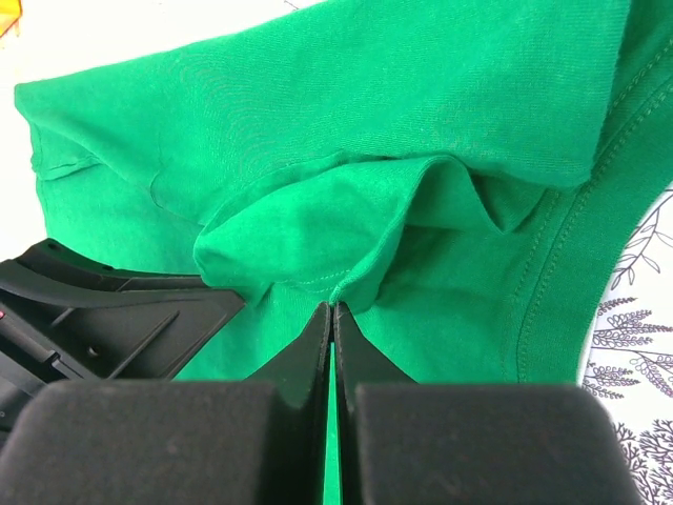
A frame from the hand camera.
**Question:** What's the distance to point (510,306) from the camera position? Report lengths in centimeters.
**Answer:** 16.0 cm.

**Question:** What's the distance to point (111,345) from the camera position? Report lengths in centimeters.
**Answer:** 21.5 cm.

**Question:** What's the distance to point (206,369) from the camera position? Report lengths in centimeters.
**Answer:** 32.0 cm.

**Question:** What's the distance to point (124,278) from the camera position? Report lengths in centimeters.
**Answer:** 24.4 cm.

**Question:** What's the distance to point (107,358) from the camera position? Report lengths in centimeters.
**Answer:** 21.4 cm.

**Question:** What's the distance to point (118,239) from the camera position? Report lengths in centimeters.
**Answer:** 37.9 cm.

